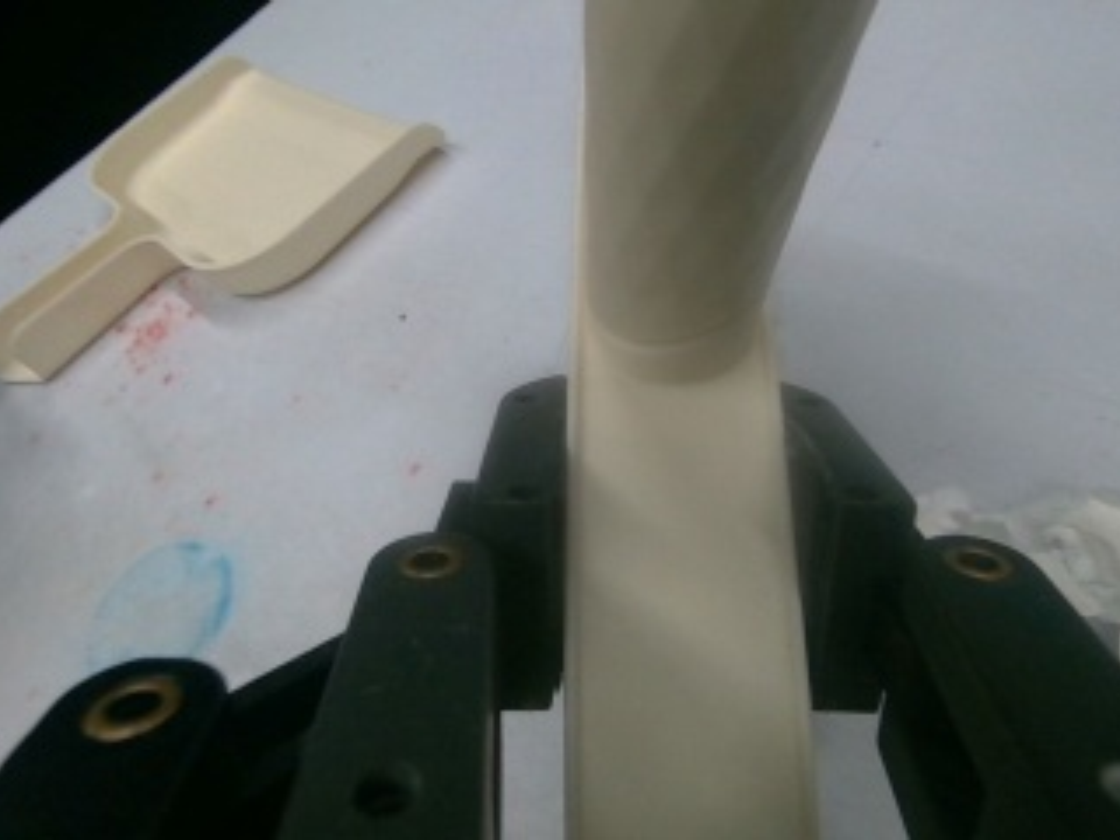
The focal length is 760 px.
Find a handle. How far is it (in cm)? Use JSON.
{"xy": [50, 323], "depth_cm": 29.3}
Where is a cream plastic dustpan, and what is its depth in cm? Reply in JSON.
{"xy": [246, 173], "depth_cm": 34.4}
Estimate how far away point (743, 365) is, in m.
0.10
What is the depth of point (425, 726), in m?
0.05
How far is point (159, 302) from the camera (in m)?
0.31
